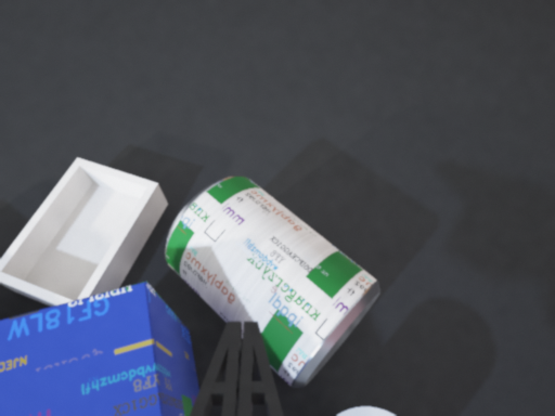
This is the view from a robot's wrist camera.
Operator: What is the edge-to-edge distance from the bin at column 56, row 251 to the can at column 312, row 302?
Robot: 37 mm.
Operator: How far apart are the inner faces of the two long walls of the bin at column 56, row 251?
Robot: 56 mm.
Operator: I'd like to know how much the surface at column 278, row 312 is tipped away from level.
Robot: 32 deg.
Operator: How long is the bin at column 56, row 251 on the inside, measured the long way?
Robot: 87 mm.
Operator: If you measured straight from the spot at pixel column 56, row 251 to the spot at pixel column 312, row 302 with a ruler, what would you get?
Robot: 196 mm.
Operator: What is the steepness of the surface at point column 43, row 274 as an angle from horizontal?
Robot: 0 deg.
